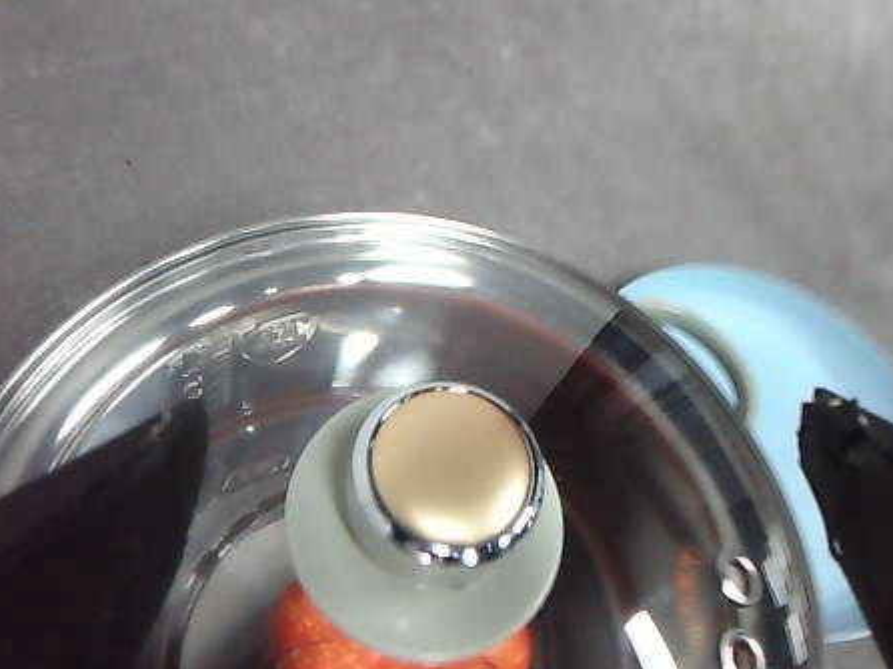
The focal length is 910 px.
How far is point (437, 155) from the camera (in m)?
0.558
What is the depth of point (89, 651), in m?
0.101
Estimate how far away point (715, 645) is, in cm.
28.3
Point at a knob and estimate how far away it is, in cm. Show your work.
Pixel: (447, 467)
Edge pixels: (393, 398), (458, 658)
Size in the image = sqrt((458 - 393)^2 + (658 - 398)^2) = 268 px
Real size ≈ 6.1 cm
Depth = focal length * real size / size in the image = 910 * 6.1 / 268 = 20.7 cm
